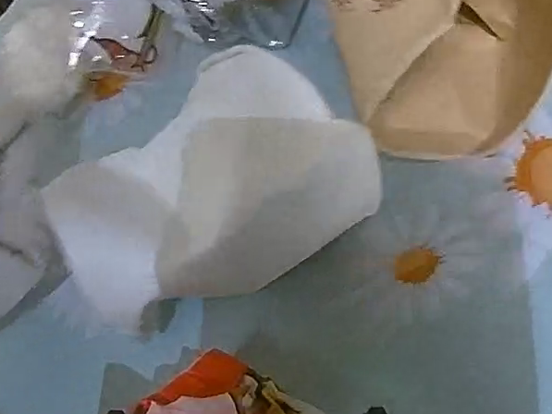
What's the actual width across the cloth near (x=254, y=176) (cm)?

5.2 cm

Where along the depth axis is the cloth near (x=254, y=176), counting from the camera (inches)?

5.5 in

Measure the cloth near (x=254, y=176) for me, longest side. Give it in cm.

8.4 cm

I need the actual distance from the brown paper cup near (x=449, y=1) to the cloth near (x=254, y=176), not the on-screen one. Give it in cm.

6.7 cm

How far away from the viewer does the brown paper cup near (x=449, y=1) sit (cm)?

11.9 cm

